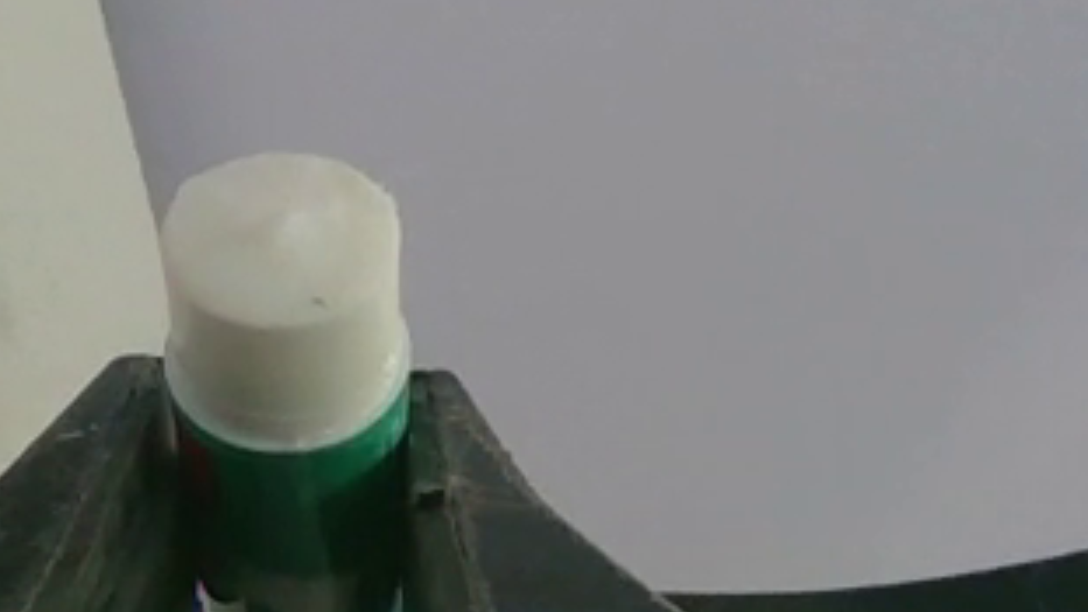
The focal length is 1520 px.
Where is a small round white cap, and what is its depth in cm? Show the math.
Location: (274, 236)
Edges: (277, 154), (293, 444)
Size in pixels = √((293 − 277)² + (444 − 154)²) = 290 px
True size ≈ 2.3 cm
Distance = focal length × true size / size in pixels = 1520 × 2.3 / 290 = 12.1 cm
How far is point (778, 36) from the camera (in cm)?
82.1
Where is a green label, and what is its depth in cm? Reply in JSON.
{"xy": [295, 515], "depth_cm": 12.4}
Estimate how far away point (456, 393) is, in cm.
13.5
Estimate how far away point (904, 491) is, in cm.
79.9
